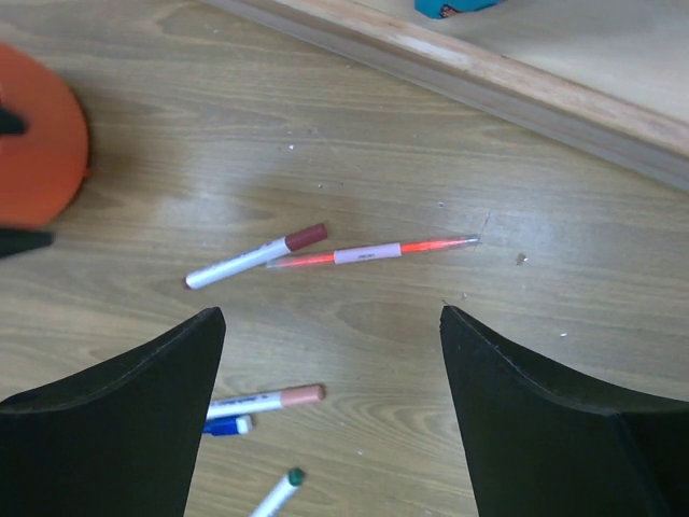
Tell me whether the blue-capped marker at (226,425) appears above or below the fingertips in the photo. Below.
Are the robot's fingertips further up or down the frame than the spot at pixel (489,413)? Up.
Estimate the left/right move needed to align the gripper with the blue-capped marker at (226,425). 8.7 cm left.
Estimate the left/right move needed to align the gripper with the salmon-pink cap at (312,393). 1.9 cm left.
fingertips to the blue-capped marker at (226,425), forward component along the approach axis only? 3.2 cm.
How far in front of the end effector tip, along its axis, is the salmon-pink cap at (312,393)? 4.6 cm.
